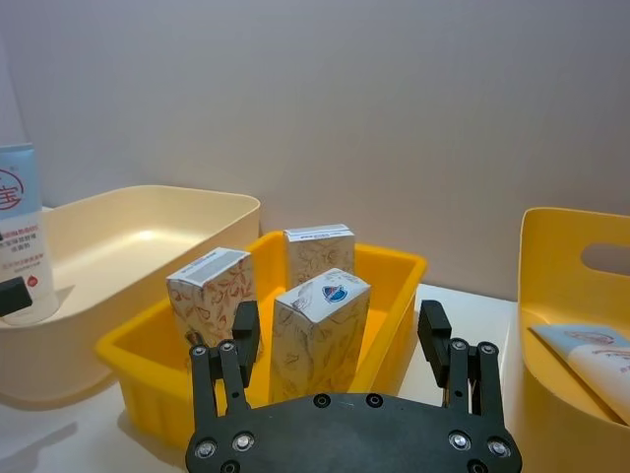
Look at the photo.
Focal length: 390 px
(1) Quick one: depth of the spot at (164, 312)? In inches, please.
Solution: around 11.8 in
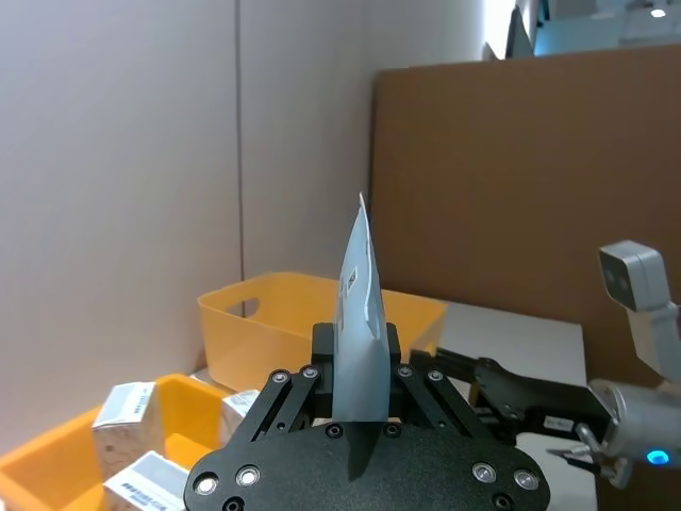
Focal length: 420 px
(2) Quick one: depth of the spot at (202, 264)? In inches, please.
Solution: around 23.2 in
